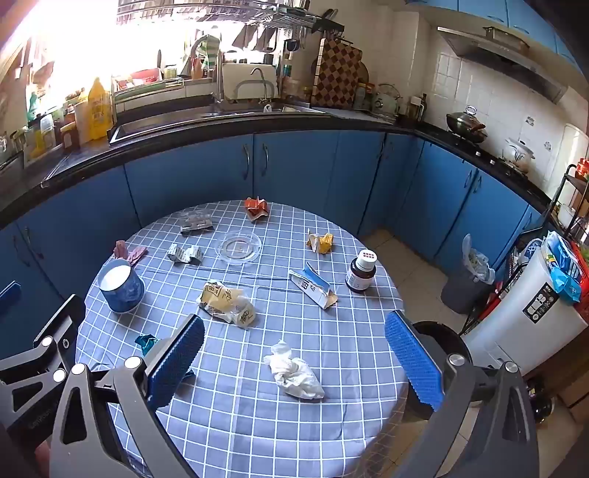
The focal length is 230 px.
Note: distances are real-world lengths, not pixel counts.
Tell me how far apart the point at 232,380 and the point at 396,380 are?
0.735ft

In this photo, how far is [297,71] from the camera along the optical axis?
39.26 inches

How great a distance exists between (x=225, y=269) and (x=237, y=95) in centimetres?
89.2

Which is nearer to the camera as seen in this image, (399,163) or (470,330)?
(470,330)

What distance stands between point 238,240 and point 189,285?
5.41 inches

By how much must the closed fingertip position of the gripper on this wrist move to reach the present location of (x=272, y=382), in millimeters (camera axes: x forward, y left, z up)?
(122, 28, -131)

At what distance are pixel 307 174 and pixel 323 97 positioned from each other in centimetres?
63.0

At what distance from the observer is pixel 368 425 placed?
0.209 m

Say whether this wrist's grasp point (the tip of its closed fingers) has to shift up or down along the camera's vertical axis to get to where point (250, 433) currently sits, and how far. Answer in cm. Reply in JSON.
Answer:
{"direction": "down", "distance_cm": 17.8}

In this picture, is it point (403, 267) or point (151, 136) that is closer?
point (151, 136)

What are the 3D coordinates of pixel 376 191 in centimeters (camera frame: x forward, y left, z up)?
(122.5, -48.0, 34.2)

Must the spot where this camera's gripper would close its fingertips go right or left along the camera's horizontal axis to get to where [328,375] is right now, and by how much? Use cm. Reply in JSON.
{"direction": "right", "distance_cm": 4.4}

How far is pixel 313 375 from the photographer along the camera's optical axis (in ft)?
0.803

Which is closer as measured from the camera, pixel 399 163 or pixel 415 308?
pixel 415 308

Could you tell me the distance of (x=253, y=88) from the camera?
0.864 m

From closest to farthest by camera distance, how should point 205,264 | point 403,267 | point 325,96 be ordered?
point 205,264
point 325,96
point 403,267

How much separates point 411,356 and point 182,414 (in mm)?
270

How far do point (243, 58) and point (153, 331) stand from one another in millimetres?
1212

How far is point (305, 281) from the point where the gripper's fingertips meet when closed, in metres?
0.224

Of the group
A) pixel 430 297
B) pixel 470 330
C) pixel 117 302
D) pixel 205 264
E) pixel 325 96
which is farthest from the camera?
pixel 430 297

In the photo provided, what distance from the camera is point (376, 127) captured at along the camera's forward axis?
0.893m

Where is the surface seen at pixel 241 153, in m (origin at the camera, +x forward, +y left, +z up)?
(0.601, 0.152, 0.281)

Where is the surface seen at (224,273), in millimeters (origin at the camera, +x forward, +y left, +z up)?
(376, 119, -40)

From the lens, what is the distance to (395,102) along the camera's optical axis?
1.196 meters

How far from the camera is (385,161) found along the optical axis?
1.083m

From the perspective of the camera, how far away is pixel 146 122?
70.9cm

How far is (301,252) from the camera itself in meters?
0.436
